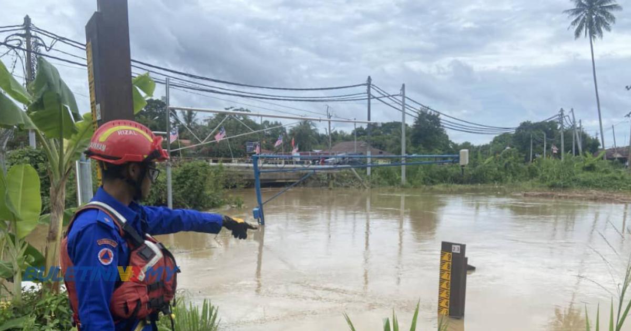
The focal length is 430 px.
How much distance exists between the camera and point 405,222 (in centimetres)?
1217

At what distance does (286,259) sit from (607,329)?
4.74m

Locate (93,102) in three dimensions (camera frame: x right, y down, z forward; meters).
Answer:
(-1.52, -0.43, 2.95)

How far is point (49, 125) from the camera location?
10.9 feet

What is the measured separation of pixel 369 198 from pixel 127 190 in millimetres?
18323

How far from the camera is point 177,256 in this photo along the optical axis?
780 centimetres

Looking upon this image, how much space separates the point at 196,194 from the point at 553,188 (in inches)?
814

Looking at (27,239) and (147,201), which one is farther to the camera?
(147,201)

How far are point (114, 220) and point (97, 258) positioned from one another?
176 millimetres

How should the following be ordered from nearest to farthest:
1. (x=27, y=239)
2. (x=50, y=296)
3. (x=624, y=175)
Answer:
(x=50, y=296) → (x=27, y=239) → (x=624, y=175)

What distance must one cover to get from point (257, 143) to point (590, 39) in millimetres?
30092

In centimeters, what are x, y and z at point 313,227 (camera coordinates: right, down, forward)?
(-5, 162, 1121)

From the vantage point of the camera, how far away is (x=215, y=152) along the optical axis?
107ft

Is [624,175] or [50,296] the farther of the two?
[624,175]

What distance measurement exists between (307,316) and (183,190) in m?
9.75

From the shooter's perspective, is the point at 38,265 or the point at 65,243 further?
the point at 38,265

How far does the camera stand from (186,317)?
10.7ft

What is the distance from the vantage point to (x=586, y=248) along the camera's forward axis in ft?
28.7

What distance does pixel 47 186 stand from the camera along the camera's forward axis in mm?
10805

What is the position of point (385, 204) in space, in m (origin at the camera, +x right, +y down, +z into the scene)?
(2.76, 1.54, 17.02)

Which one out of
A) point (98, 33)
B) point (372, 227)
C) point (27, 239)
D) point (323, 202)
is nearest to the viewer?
point (98, 33)

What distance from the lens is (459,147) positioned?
43.2 meters

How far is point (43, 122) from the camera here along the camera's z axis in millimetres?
3303
